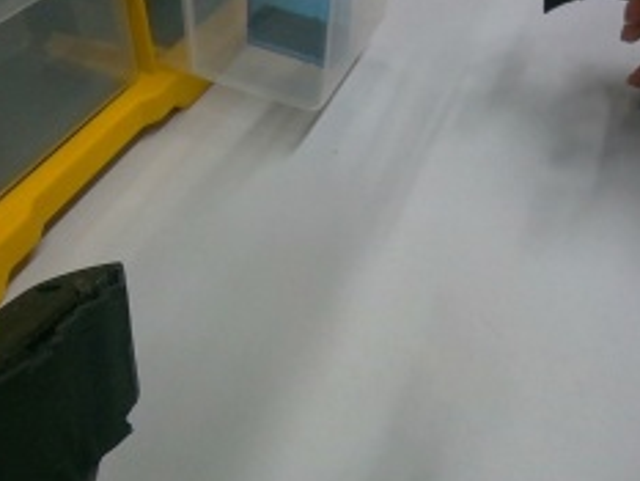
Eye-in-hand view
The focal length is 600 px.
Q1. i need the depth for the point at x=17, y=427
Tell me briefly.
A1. Approximately 6.5 cm.

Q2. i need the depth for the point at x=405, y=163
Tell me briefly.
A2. Approximately 31.4 cm.

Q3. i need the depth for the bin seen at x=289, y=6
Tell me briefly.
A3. Approximately 26.4 cm.

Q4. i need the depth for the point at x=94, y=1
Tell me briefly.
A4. Approximately 26.5 cm.

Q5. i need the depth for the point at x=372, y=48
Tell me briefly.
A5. Approximately 39.3 cm.

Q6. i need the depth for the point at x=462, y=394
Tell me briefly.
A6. Approximately 22.2 cm.

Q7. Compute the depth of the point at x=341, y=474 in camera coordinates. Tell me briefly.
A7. Approximately 20.0 cm.

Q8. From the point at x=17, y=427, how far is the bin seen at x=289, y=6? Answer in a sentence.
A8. I'd say 23.4 cm.

